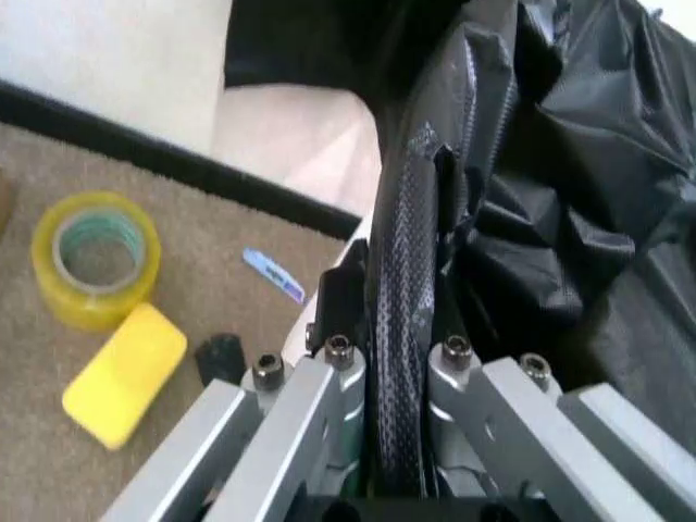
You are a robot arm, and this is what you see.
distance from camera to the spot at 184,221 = 51.0 centimetres.
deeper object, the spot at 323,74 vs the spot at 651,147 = The spot at 323,74.
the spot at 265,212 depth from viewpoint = 58.4 centimetres.
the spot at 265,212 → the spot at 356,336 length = 50.9 centimetres.
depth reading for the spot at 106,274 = 42.9 centimetres.
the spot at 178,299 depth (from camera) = 46.6 centimetres.
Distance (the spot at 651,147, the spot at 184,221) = 51.3 centimetres.
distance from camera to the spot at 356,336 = 10.0 centimetres.
